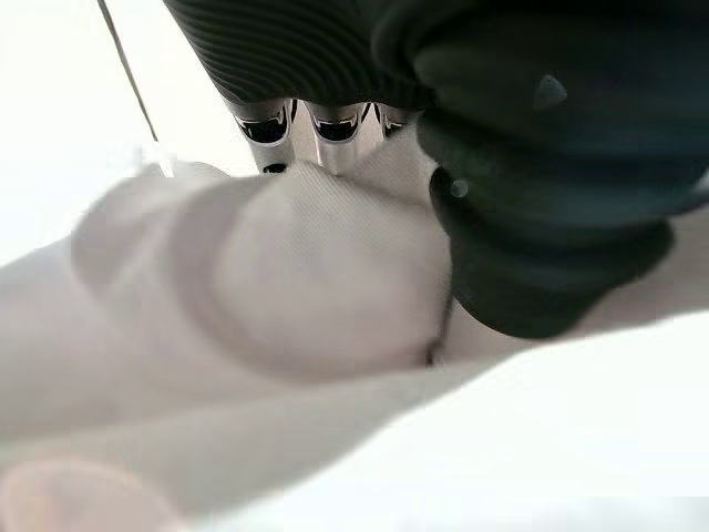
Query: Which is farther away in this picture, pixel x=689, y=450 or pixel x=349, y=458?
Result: pixel x=349, y=458
